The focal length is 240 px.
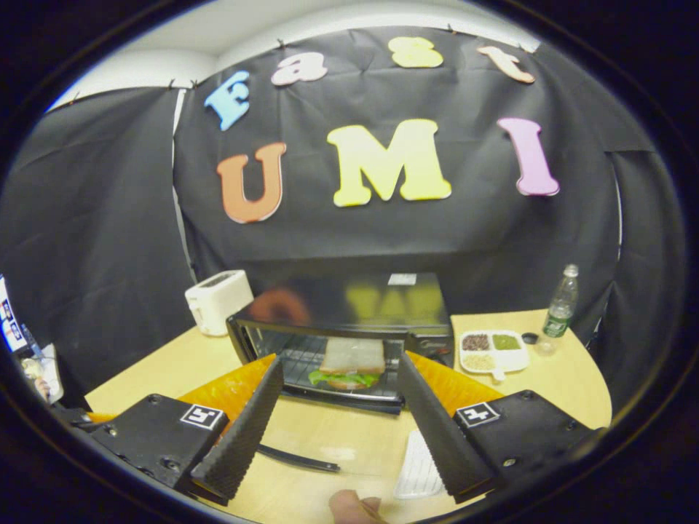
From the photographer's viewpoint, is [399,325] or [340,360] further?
[340,360]

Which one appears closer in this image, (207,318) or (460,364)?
(460,364)

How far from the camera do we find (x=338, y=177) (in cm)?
69.9

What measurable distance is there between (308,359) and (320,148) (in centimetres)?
69.7

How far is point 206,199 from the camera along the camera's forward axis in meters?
0.837

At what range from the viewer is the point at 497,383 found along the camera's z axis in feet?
1.075

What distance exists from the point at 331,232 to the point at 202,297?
46.4cm

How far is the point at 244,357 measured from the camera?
0.367 metres

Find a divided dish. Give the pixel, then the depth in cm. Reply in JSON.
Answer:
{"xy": [494, 351], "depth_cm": 42.2}

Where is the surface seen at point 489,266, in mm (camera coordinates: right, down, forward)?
(438, 12, 638)

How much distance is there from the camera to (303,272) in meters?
0.797

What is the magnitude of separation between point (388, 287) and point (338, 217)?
386 millimetres

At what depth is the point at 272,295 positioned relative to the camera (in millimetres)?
462

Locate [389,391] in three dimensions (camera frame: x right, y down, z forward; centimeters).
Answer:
(7.1, 24.5, 33.2)

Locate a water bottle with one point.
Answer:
(561, 300)

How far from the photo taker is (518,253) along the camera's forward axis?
60.0 cm

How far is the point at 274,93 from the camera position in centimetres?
64.8

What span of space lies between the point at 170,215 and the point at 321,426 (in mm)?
1124
